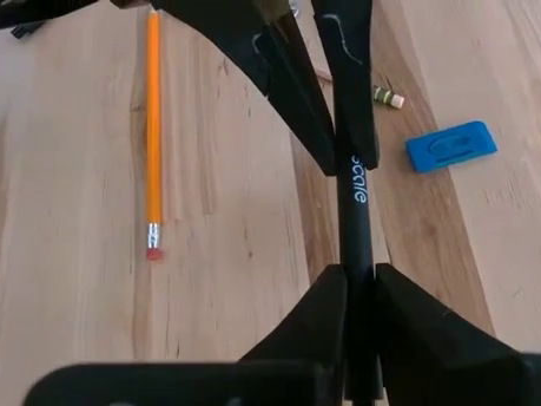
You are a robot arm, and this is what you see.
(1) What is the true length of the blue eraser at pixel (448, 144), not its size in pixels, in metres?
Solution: Measured end to end, the blue eraser at pixel (448, 144) is approximately 0.049 m.
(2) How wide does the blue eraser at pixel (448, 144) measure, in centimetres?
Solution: A grasp on the blue eraser at pixel (448, 144) requires a jaw opening of about 2.1 cm.
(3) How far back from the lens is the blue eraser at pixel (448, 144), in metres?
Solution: The blue eraser at pixel (448, 144) lies at roughly 0.215 m from the camera.
